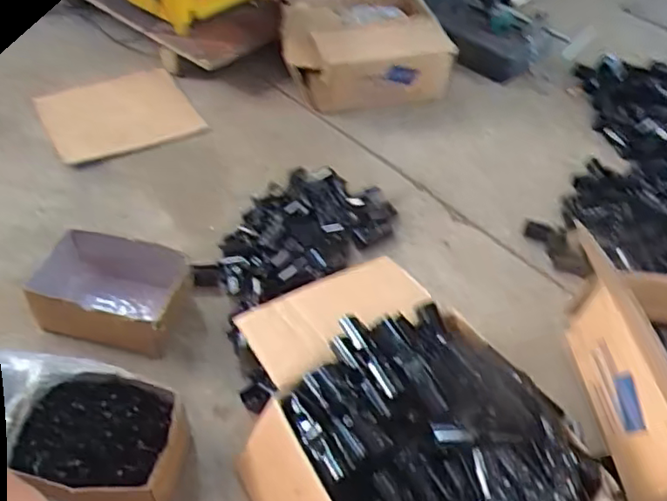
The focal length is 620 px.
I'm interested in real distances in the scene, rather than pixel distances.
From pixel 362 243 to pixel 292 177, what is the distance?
23.6 centimetres

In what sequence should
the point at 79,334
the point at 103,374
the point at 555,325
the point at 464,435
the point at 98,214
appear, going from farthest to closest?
1. the point at 98,214
2. the point at 555,325
3. the point at 79,334
4. the point at 103,374
5. the point at 464,435

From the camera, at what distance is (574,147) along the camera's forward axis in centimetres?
133.4

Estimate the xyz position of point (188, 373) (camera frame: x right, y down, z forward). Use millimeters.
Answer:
(-220, 186, 946)

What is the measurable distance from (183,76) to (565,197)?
0.913 metres

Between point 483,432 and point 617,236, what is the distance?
1.985 feet

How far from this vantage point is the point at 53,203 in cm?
117.2

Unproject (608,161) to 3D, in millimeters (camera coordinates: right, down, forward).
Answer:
(595, -194, 1347)

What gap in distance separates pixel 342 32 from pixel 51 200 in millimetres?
685

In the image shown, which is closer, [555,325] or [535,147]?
[555,325]

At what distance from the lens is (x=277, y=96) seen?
4.865ft

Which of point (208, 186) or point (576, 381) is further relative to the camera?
point (208, 186)

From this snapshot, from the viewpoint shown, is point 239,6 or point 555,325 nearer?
point 555,325

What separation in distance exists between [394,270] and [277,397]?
10.22 inches

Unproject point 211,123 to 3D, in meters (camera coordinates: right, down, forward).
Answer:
(-0.271, -0.282, 1.382)

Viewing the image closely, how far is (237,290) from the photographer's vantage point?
104.2cm

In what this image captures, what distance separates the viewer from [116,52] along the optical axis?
160.9 cm

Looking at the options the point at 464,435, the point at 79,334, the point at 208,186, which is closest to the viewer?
the point at 464,435

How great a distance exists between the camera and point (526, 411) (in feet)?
2.485

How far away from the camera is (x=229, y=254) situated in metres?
1.097

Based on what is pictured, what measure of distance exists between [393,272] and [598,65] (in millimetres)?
994

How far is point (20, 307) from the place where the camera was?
1.008 metres

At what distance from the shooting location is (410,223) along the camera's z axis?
1238 millimetres
